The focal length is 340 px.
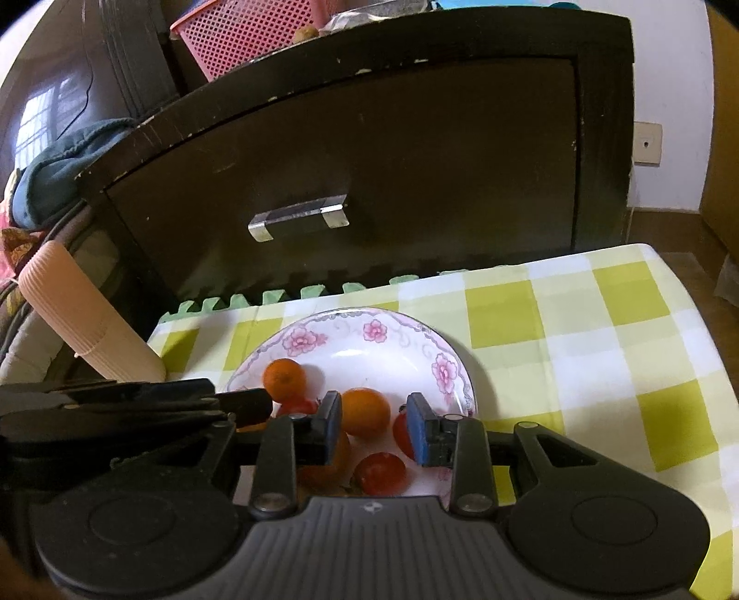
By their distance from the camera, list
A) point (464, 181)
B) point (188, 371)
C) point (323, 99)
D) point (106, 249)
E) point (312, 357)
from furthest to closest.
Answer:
1. point (106, 249)
2. point (188, 371)
3. point (312, 357)
4. point (464, 181)
5. point (323, 99)

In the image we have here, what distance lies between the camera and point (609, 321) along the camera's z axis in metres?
0.209

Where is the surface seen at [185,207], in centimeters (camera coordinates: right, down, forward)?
(-17.9, -11.0, 28.4)

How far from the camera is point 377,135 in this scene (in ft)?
0.708

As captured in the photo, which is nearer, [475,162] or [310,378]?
[475,162]

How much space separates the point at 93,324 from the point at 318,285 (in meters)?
0.218

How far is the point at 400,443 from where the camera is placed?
188 millimetres

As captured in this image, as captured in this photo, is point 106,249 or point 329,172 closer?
point 329,172

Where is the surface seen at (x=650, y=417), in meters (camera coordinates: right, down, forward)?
(0.176, 0.061, 0.159)

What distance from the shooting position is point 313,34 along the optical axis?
0.238 m

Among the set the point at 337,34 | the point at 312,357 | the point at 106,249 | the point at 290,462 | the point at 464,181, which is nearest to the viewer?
the point at 290,462

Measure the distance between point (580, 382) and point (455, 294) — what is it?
4.76 inches

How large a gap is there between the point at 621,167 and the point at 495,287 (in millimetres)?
144

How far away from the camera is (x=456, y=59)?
0.538ft

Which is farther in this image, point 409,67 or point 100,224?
point 100,224

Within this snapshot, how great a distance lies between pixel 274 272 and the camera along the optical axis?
33.1 cm

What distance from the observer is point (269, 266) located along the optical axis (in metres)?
0.327

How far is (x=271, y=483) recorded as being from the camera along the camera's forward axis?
6.3cm

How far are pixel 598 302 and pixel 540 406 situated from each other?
0.097 metres

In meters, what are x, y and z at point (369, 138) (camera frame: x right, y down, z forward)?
(-0.001, -0.128, 0.219)

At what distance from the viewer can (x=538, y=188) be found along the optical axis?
0.220 metres

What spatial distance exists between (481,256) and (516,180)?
7.5 cm

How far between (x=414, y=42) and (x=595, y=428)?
262mm
